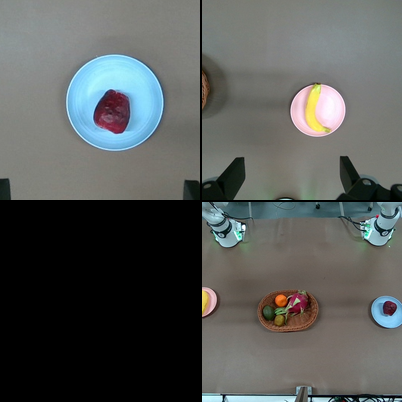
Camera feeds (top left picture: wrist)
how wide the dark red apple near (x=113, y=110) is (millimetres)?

about 65 mm

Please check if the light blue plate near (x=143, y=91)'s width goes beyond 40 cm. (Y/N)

N

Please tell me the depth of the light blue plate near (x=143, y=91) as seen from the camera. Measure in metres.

about 0.614 m

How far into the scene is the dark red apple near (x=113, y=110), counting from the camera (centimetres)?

about 54.3 cm

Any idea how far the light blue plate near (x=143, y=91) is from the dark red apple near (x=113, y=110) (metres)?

about 0.100 m

